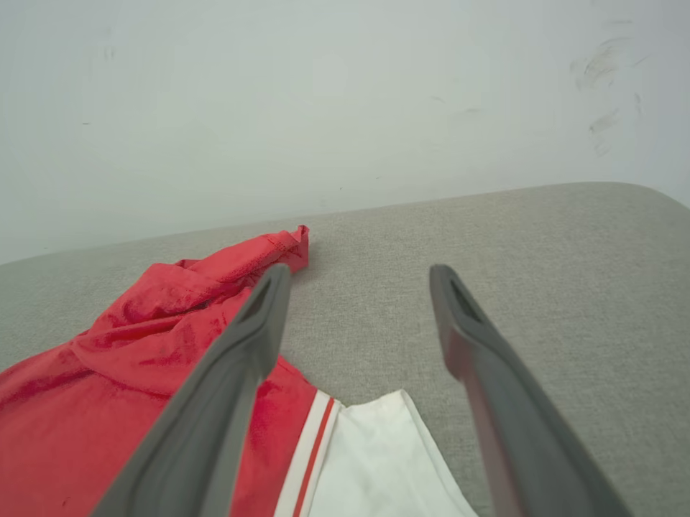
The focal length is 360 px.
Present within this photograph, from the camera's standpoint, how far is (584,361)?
0.230 m

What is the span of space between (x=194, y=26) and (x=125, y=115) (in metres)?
0.198

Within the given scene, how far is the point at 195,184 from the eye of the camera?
2.128 feet

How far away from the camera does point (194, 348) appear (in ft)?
0.904

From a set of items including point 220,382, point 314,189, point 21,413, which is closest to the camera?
point 220,382

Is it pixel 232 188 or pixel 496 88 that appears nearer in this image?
pixel 496 88

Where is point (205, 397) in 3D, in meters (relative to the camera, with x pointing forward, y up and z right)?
(0.067, -0.026, -0.026)

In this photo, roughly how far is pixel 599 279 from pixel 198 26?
0.602 metres

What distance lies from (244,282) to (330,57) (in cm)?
38.1

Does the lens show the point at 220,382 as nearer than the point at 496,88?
Yes

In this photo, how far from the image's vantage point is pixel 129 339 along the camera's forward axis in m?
0.290

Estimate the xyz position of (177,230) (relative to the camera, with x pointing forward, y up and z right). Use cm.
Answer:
(71.0, 5.6, -33.4)

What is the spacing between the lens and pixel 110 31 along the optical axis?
517mm

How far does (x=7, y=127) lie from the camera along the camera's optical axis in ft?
2.015

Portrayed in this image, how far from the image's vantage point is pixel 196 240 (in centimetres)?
48.8

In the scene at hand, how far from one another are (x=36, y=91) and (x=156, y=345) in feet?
1.934

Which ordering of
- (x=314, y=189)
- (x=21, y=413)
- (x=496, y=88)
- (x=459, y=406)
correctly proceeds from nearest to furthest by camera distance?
(x=459, y=406) < (x=21, y=413) < (x=496, y=88) < (x=314, y=189)

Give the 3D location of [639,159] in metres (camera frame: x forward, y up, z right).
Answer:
(0.558, 0.167, 0.496)

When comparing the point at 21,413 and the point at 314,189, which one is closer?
the point at 21,413

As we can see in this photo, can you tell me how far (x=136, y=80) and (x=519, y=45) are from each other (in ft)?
1.928

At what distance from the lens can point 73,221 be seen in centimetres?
71.8

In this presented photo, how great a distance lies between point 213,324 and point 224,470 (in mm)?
239

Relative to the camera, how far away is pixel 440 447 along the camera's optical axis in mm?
205
